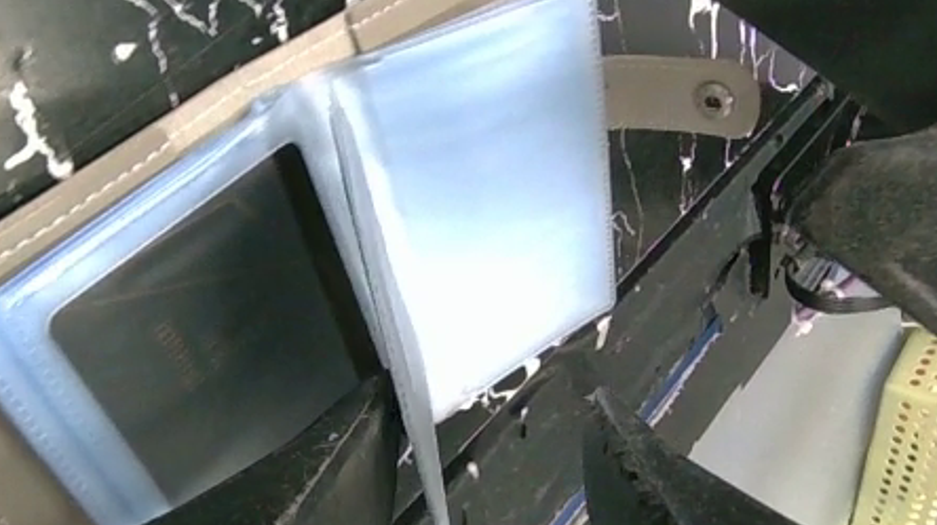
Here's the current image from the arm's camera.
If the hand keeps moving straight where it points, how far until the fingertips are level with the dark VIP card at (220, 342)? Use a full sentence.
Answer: Counting only the direction the gripper points, the dark VIP card at (220, 342) is ahead of the jaw tips by 1.0 cm.
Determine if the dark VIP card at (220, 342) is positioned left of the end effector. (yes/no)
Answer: yes
